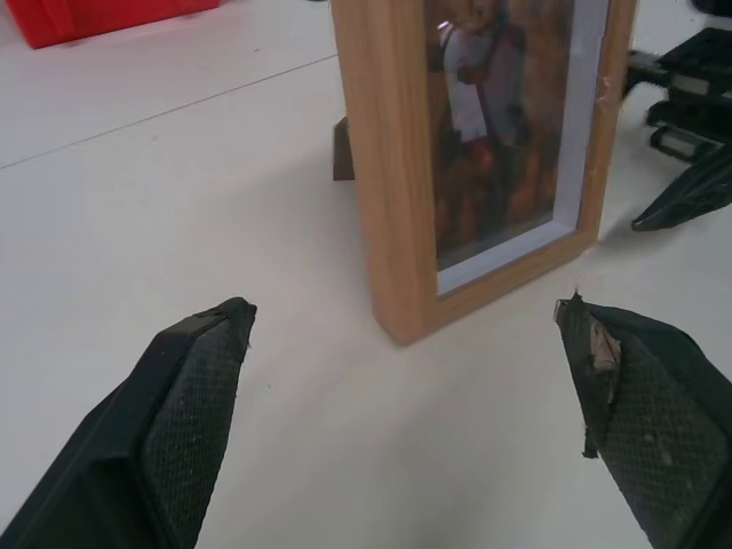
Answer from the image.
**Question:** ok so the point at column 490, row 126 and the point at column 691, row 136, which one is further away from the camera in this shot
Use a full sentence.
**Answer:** Seen from the camera, of the point at column 490, row 126 and the point at column 691, row 136 the further one is the point at column 691, row 136.

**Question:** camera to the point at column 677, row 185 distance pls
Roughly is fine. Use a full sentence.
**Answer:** The point at column 677, row 185 is at a depth of 197 millimeters.

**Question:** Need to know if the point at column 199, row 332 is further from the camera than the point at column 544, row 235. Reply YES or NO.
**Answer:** NO

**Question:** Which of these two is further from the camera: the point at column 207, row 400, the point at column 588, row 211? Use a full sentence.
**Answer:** When the point at column 207, row 400 and the point at column 588, row 211 are compared by camera distance, the farther is the point at column 588, row 211.

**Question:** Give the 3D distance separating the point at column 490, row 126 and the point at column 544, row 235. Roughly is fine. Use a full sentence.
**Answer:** As the crow flies, the point at column 490, row 126 to the point at column 544, row 235 is 61 millimeters.

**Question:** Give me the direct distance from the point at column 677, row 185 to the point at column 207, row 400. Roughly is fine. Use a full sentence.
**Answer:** The straight-line distance between the point at column 677, row 185 and the point at column 207, row 400 is 213 millimeters.

